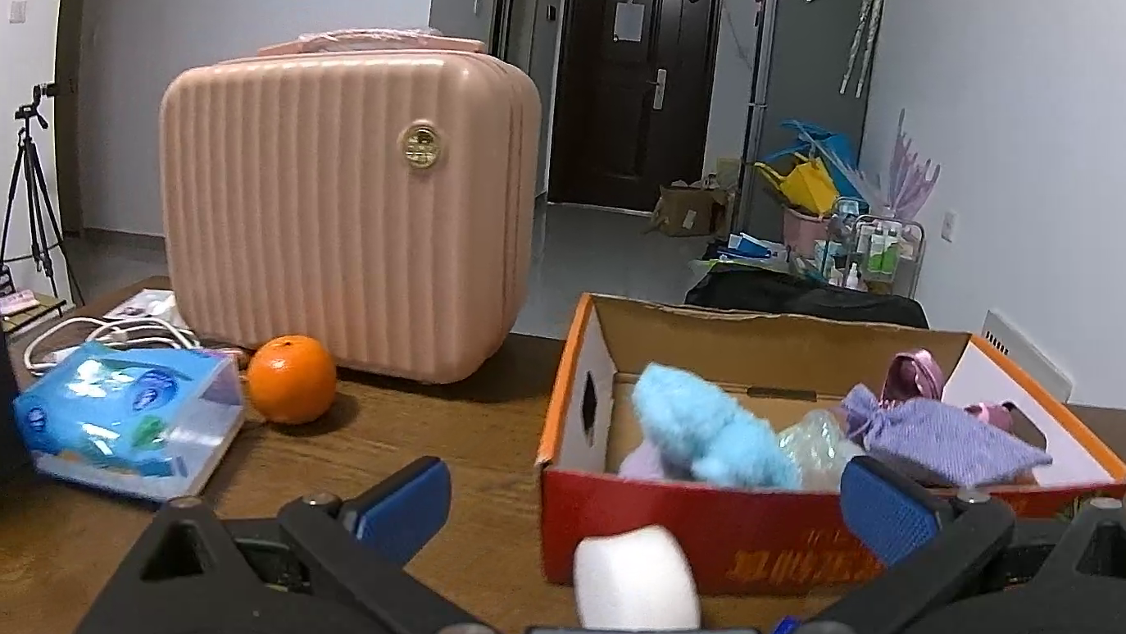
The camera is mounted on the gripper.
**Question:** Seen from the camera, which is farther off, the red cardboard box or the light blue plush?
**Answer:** red cardboard box

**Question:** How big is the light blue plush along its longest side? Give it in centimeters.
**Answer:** 8.5

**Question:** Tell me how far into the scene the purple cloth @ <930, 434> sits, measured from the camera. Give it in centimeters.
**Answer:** 29.8

